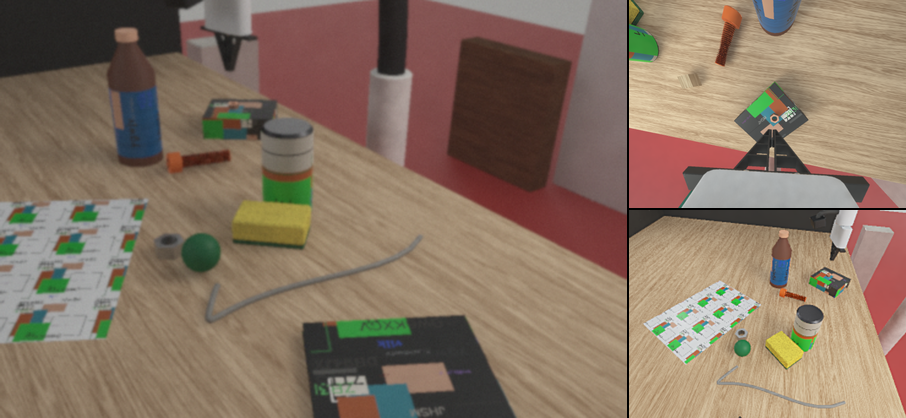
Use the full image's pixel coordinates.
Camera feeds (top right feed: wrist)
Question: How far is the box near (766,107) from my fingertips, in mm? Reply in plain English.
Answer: From the fingertips, the distance to the box near (766,107) comes to 69 millimetres.

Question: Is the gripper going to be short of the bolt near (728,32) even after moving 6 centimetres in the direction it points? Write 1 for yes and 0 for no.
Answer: 1

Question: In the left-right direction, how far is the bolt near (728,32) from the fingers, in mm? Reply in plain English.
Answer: Centering the tool tip on the bolt near (728,32) calls for a sideways translation of 82 millimetres left.

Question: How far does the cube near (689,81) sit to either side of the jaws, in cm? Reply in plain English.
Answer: The side-to-side move that centers the gripper on the cube near (689,81) is 17.4 centimetres left.

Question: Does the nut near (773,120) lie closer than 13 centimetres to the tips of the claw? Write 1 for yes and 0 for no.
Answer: 1

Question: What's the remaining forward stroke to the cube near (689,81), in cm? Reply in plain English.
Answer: The fingertips would draw even with the cube near (689,81) after a forward move of 8.5 centimetres.

